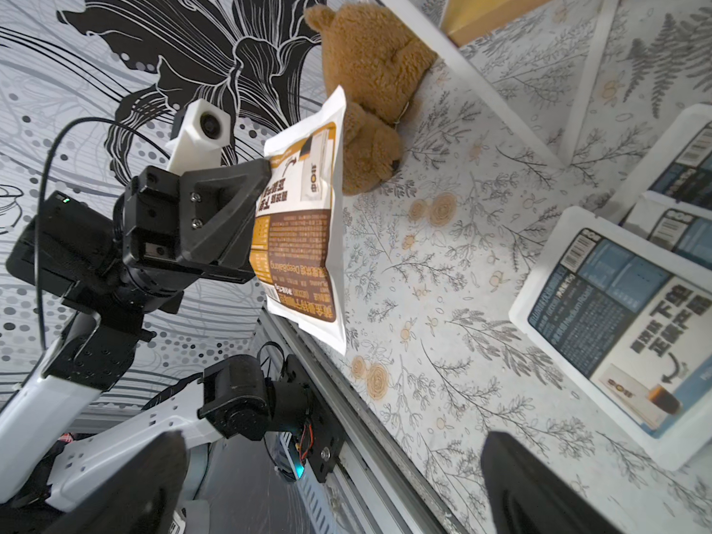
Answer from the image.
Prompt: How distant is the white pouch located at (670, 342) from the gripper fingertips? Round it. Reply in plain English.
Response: The gap between the jaw tips and the white pouch located at (670, 342) is about 20 cm.

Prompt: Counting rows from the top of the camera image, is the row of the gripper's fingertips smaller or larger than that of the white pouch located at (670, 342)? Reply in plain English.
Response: The row number is larger for the gripper's fingertips.

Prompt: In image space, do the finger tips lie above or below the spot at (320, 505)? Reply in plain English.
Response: The finger tips appear above the spot at (320, 505) in the photo.

